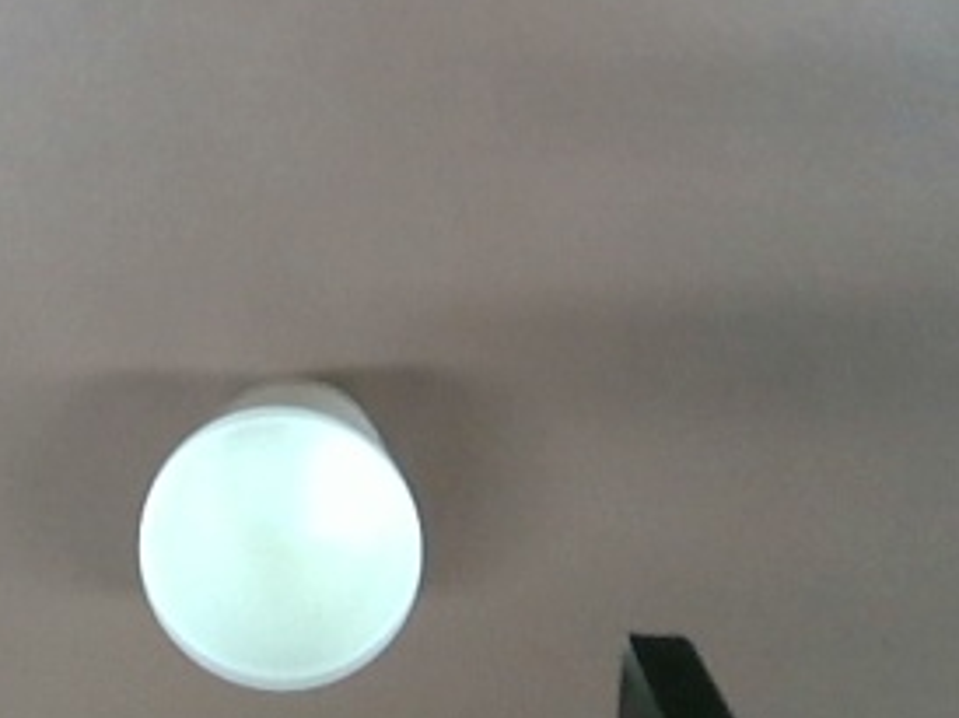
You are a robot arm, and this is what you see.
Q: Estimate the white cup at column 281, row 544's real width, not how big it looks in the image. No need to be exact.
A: Just about 3 inches.
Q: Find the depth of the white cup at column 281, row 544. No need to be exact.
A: About 15 inches.
